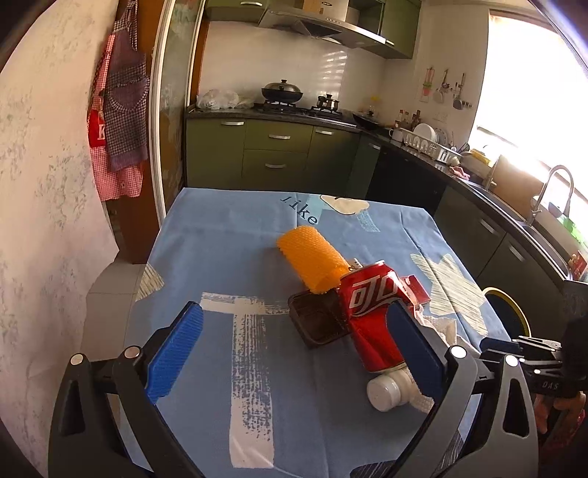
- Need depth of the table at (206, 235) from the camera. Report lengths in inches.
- approx. 13.9 in
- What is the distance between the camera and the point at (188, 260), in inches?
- approx. 12.0 in
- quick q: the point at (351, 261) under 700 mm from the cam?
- yes
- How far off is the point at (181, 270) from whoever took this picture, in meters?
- approx. 0.290 m
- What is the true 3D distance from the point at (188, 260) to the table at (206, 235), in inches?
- approx. 2.4 in
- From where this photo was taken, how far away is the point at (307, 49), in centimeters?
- approx. 143.0 cm
